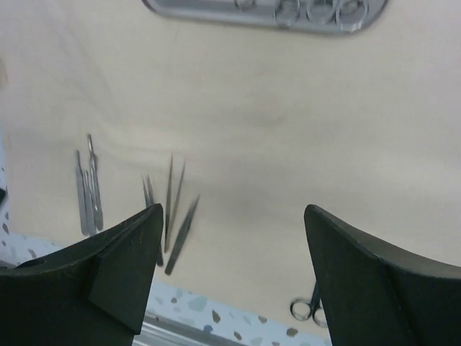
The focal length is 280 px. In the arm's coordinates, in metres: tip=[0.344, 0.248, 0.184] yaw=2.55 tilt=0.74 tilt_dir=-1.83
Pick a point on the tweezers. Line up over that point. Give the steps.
Tweezers: at (148, 189)
Where the gripper would land: (278, 166)
Error right in the image ≈ -0.164 m
Error up in the image ≈ -0.036 m
Image right, in the arm's axes = (cos(yaw), sin(yaw)) = (cos(2.55), sin(2.55)) = (-0.830, 0.558)
Image up, in the arm's axes = (-sin(yaw), cos(yaw)) = (-0.558, -0.830)
Move = error right * image right + error up * image up = -0.164 * (-0.830, 0.558) + (-0.036) * (-0.558, -0.830) = (0.156, -0.062) m
Target = tip + move = (0.344, 0.248) + (0.156, -0.062) = (0.500, 0.186) m
Length of the move = sqrt(0.156^2 + (-0.062)^2) = 0.168 m
Already lined up (within 0.02 m)? 0.168 >= 0.02, so no
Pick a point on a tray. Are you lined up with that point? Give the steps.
Tray: at (330, 17)
Where the gripper would land: (278, 166)
Error right in the image ≈ 0.045 m
Error up in the image ≈ 0.142 m
Image right, in the arm's axes = (cos(yaw), sin(yaw)) = (cos(2.55), sin(2.55)) = (-0.830, 0.558)
Image up, in the arm's axes = (-sin(yaw), cos(yaw)) = (-0.558, -0.830)
Move = error right * image right + error up * image up = 0.045 * (-0.830, 0.558) + 0.142 * (-0.558, -0.830) = (-0.117, -0.093) m
Target = tip + move = (0.344, 0.248) + (-0.117, -0.093) = (0.227, 0.155) m
Length of the move = sqrt((-0.117)^2 + (-0.093)^2) = 0.149 m
Lined up (within 0.02 m)? 0.149 >= 0.02, so no
